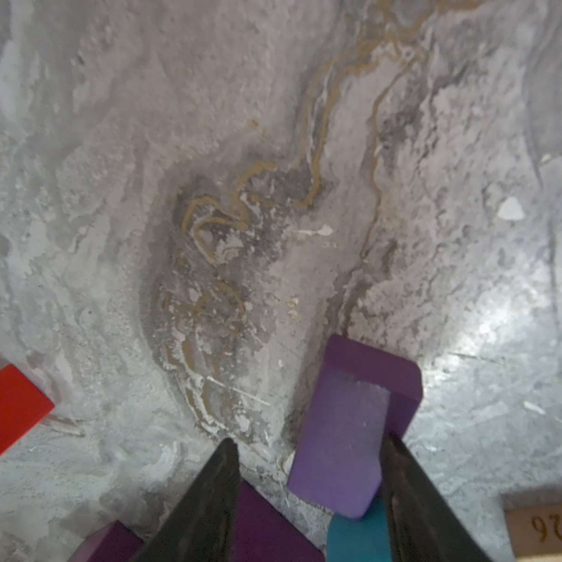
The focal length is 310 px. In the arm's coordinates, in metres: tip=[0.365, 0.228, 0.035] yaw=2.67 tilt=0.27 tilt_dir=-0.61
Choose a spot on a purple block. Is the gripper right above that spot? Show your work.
Purple block: at (350, 428)
Where the gripper would land: (321, 435)
Gap right in the picture ~ 0.009 m
Gap up in the picture ~ 0.006 m
Picture right, in the arm's axes = (cos(yaw), sin(yaw)) = (cos(2.67), sin(2.67)) = (-0.891, 0.454)
Picture up, in the arm's axes = (-sin(yaw), cos(yaw)) = (-0.454, -0.891)
Move = gap right * picture right + gap up * picture up = 0.009 * (-0.891, 0.454) + 0.006 * (-0.454, -0.891) = (-0.011, -0.001) m
Goal = tip + move = (0.365, 0.228) + (-0.011, -0.001) = (0.354, 0.227) m
Distance to move = sqrt((-0.011)**2 + (-0.001)**2) = 0.011 m
Lined up (within 0.02 m)? 0.011 < 0.02, so yes
